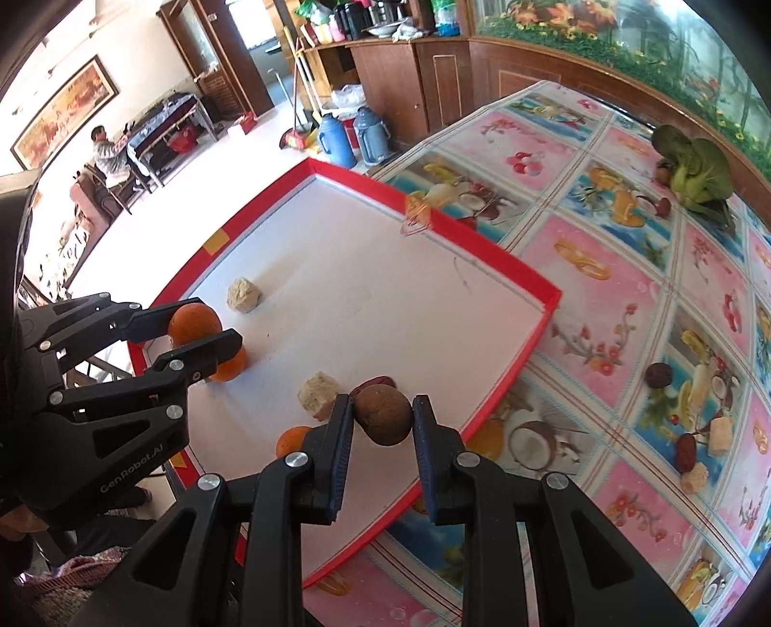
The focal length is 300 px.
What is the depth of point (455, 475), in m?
0.07
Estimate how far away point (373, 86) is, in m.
1.19
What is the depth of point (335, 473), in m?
0.08
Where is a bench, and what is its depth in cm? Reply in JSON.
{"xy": [602, 289], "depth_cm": 18.5}
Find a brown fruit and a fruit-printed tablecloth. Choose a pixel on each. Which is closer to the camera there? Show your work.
Brown fruit: at (385, 414), depth ≈ 11.3 cm
Fruit-printed tablecloth: at (626, 289), depth ≈ 17.9 cm
Compare the depths: 11.3 < 17.9
Closer to the camera: brown fruit
